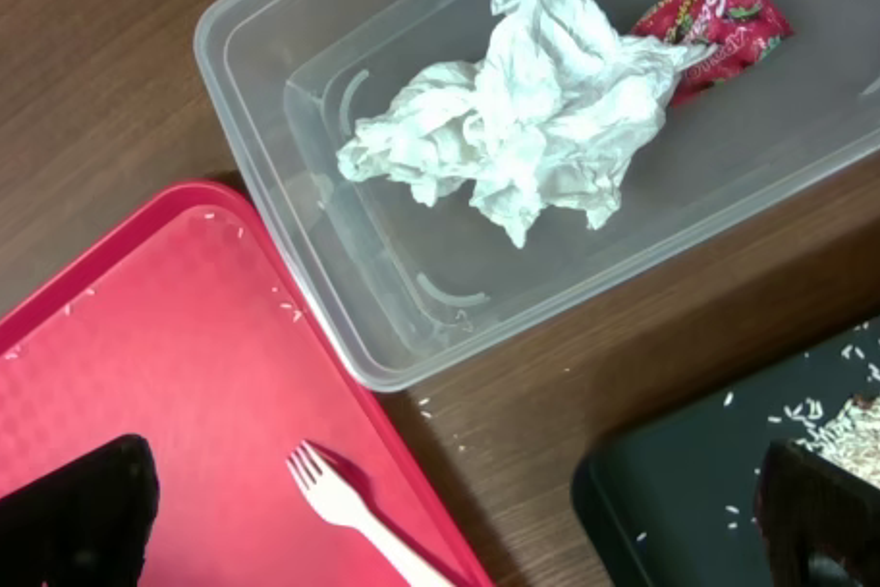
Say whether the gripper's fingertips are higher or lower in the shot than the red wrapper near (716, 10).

In the shot, the gripper's fingertips appear lower than the red wrapper near (716, 10).

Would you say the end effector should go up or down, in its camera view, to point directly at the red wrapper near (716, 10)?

Up, as the camera sees it.

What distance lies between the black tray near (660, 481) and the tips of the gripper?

10.6in away.

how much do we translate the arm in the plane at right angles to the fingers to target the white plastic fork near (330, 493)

That's 2.8in to the left and 8.2in down.

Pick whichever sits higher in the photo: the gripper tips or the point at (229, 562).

In the photo, the gripper tips appear higher than the point at (229, 562).

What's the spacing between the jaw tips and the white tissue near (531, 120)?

Distance is 9.1in.

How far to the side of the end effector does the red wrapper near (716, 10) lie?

Approximately 5.0in to the right.

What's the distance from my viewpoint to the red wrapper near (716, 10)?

Close to 12.1in.

